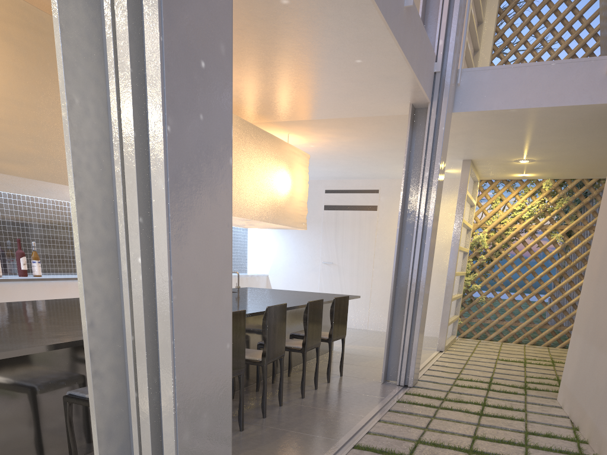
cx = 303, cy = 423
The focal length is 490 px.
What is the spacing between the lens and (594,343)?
1.86 metres

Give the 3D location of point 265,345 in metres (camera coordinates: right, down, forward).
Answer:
(-0.14, -0.28, 1.75)

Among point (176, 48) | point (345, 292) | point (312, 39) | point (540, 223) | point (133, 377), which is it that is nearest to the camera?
point (176, 48)

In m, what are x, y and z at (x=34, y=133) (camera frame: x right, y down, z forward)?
(-0.73, -0.79, 1.32)

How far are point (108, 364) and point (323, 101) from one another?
6.30ft

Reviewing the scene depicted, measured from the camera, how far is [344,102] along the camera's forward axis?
2.10m

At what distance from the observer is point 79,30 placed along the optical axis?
60 centimetres

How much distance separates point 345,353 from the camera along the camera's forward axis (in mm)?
3223

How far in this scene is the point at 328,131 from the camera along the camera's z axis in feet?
8.50

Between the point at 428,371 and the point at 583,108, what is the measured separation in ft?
4.44

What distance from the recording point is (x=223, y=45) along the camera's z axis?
632mm

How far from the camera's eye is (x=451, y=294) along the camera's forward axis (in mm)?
3361

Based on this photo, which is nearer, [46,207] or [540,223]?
[46,207]

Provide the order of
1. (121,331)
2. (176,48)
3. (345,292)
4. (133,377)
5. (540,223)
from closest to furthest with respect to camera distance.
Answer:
(176,48) < (133,377) < (121,331) < (540,223) < (345,292)

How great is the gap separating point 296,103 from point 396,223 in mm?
2070

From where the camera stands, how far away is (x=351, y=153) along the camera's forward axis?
10.2 feet

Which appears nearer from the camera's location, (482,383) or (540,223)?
(482,383)

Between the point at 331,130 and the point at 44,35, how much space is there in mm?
1594

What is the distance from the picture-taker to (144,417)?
27.3 inches

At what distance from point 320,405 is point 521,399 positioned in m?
0.99

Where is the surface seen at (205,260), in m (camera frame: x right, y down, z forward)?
(-0.14, -0.23, 0.67)

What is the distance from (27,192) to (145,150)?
153cm
